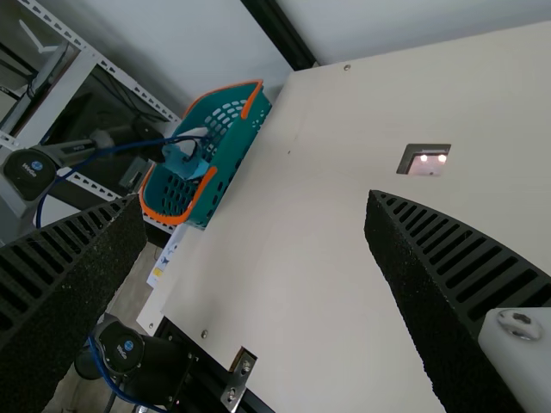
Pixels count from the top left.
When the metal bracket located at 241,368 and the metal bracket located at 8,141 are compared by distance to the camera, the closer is the metal bracket located at 241,368.
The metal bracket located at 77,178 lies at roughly 111.4 centimeters from the camera.
